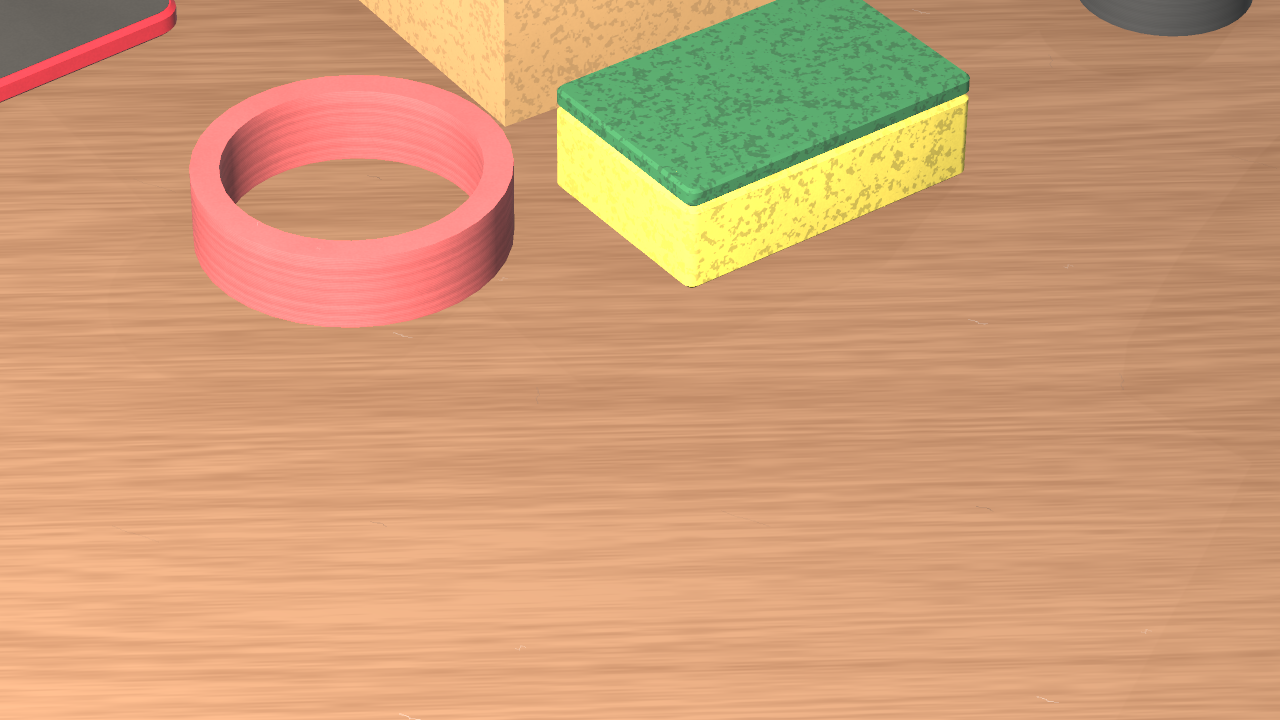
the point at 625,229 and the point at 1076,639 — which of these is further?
the point at 625,229

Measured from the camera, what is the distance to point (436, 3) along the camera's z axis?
141.0 cm

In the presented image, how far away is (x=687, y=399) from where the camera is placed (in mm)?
1291

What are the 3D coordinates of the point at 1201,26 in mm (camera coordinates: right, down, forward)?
(173, -103, 1441)

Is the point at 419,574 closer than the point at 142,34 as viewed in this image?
Yes

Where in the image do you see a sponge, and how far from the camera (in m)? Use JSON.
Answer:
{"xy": [760, 133], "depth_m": 1.334}

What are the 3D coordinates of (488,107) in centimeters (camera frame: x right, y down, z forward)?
(-4.6, -7.6, 140.4)

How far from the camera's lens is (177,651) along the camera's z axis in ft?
3.949

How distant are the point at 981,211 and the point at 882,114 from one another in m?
0.046

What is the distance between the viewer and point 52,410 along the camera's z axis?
1.285 metres

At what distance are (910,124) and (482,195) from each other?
12.8 centimetres

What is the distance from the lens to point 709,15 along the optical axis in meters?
1.424

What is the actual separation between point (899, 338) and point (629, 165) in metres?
0.093

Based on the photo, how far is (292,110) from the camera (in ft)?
4.487

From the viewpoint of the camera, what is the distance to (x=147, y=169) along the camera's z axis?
4.523 feet

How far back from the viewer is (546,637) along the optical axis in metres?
1.210

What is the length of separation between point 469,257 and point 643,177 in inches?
2.16
